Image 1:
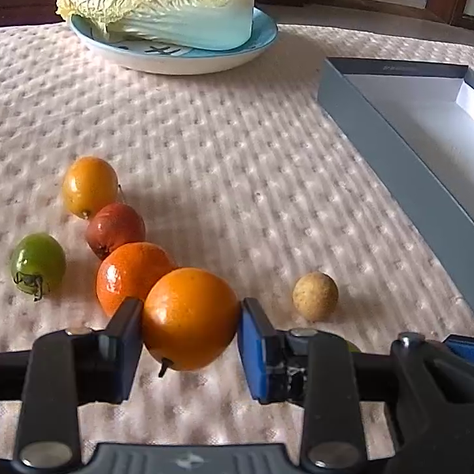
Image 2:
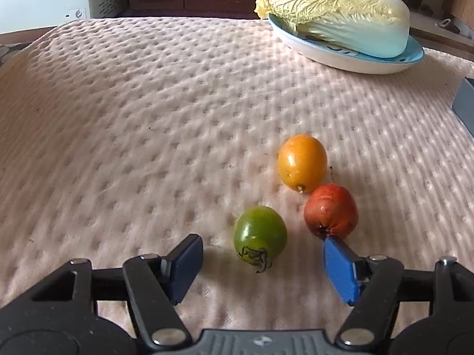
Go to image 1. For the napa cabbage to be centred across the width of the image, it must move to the right.
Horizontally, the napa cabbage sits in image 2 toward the right.
